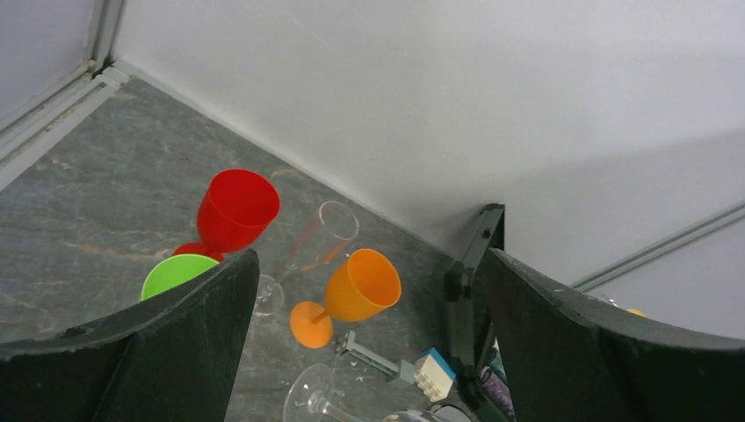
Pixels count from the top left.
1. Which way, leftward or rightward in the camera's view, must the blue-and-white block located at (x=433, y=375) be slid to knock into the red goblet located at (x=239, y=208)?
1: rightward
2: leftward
2
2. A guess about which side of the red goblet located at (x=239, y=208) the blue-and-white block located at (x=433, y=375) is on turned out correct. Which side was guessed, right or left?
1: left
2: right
2
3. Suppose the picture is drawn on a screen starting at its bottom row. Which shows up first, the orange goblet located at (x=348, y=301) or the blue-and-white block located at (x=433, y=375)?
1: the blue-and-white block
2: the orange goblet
1
